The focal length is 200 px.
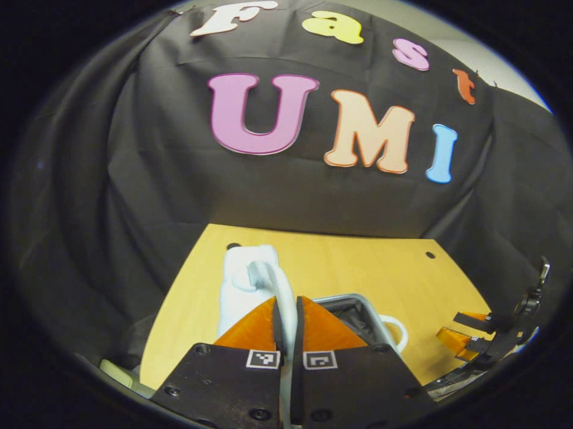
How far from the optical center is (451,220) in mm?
684

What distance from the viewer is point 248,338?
0.08m

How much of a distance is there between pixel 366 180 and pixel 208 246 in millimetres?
606

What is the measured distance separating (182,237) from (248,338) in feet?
2.58

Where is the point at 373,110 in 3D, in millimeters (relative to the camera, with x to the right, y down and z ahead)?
(274, -381, 488)

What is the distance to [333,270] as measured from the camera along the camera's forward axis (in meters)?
0.58

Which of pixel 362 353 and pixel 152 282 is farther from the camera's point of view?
pixel 152 282

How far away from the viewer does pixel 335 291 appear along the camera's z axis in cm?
49.9

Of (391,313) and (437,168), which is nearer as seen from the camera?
(391,313)

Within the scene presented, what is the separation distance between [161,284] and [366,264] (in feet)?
3.20

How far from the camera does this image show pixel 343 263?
61.2 centimetres

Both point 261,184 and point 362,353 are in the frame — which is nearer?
point 362,353

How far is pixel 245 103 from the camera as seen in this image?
0.47m

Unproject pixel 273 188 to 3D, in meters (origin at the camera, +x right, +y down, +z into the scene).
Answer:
(-0.043, -0.097, 0.638)

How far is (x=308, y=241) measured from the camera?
2.310 ft

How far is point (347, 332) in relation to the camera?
3.31 inches

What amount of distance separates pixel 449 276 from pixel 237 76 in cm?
110.3

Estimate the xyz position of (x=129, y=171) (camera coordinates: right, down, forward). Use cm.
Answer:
(-57.0, -18.2, 51.4)

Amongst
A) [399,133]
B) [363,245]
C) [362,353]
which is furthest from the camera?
[363,245]

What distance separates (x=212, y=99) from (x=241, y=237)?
0.54 m

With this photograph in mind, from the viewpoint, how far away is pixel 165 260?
776mm

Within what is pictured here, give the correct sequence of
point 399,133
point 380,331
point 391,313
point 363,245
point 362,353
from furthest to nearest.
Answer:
point 363,245 > point 399,133 > point 391,313 > point 380,331 > point 362,353

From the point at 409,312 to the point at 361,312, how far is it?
0.621 ft
